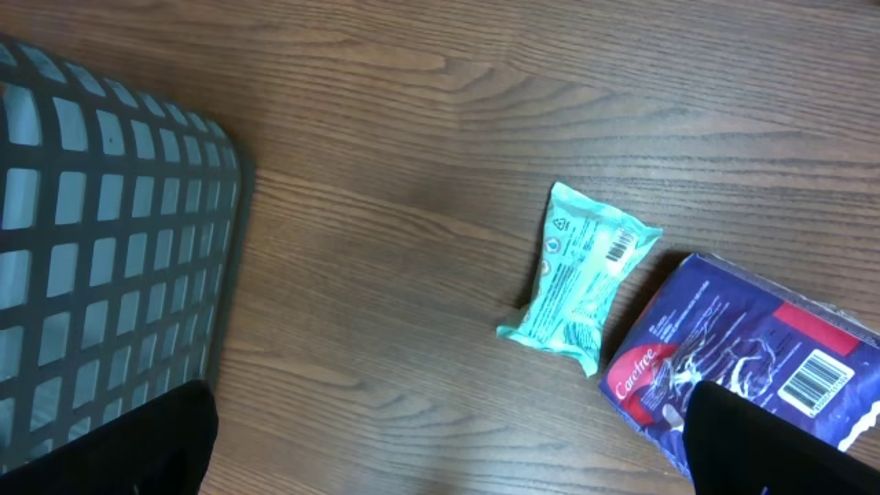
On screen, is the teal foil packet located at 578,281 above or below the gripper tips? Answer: In the camera image, the teal foil packet located at 578,281 is above the gripper tips.
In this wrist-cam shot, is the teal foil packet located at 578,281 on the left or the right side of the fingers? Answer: The answer is right.
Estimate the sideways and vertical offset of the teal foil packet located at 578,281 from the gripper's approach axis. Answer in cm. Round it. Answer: The gripper should go 10cm to the right and 9cm down.
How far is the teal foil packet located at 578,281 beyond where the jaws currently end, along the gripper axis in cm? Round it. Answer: Roughly 21cm.
